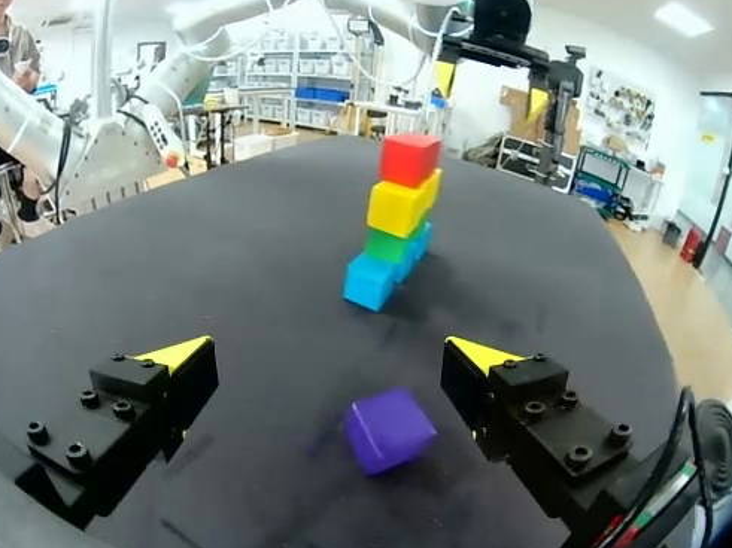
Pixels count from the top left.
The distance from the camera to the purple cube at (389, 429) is 13 cm.
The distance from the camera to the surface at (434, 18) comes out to 38 cm.
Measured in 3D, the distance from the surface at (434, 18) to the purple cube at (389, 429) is 55 cm.
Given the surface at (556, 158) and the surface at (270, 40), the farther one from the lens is the surface at (270, 40).
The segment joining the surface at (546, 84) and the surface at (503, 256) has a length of 20 cm.
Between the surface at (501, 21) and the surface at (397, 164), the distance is 25 cm.
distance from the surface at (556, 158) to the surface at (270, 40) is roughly 466 cm
